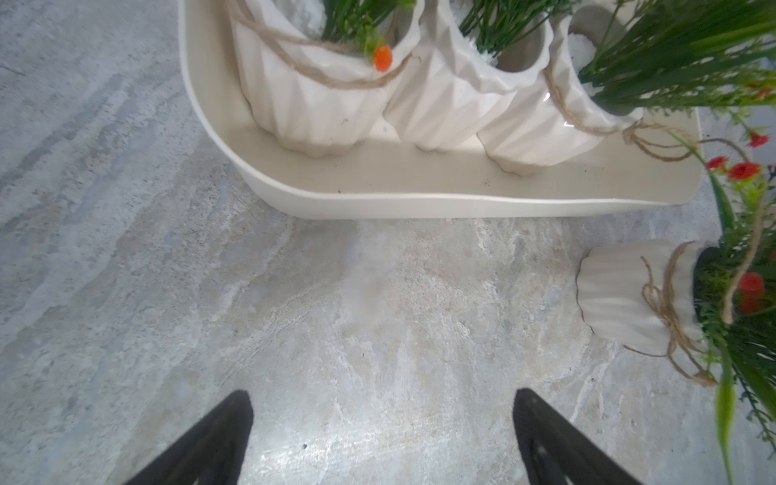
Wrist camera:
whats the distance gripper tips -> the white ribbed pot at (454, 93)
about 15.1 centimetres
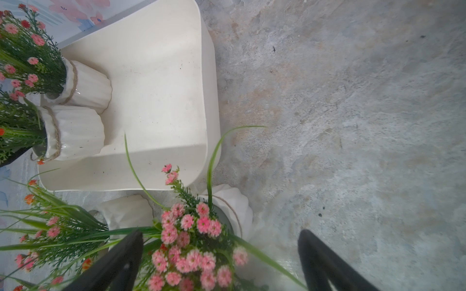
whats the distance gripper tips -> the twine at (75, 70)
about 38.5 centimetres
